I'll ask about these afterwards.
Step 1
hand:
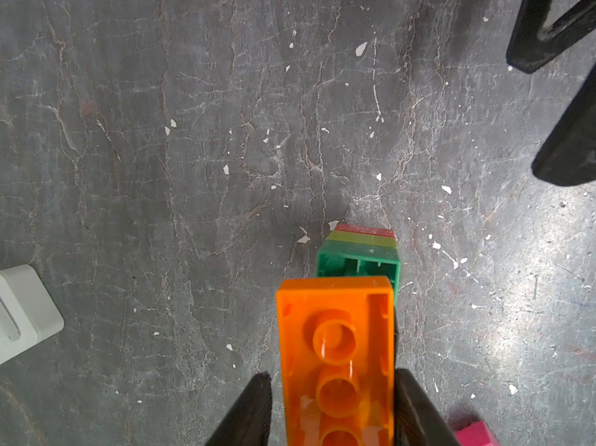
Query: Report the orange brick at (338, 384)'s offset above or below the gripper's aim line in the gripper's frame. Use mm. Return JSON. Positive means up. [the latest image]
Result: {"up_mm": 9}
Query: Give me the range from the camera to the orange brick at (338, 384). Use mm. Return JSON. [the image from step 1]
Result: {"answer_mm": 87}
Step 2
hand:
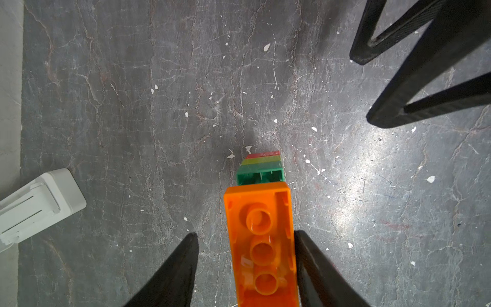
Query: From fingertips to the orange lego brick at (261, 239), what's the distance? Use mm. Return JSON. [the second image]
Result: {"answer_mm": 17}
